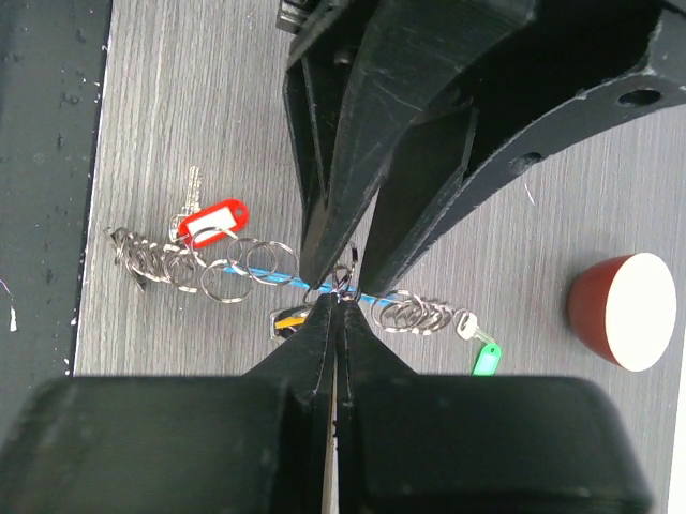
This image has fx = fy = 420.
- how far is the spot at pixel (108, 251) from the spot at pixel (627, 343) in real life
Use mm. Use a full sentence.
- The vector from the spot at pixel (627, 343) to the spot at pixel (108, 251) has a length of 452 mm.
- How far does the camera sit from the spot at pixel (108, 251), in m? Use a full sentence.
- Measured from the camera, the spot at pixel (108, 251) is 0.256 m away.
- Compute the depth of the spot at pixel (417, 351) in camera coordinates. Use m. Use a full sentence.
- From where the picture was taken, the spot at pixel (417, 351) is about 0.364 m away.
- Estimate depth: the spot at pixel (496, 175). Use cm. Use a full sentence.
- Measured from the camera, the spot at pixel (496, 175) is 12.0 cm away.
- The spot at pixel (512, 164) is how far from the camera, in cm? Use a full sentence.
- Looking through the camera, the spot at pixel (512, 164) is about 11.7 cm away.
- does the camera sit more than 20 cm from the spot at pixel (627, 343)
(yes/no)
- Yes.
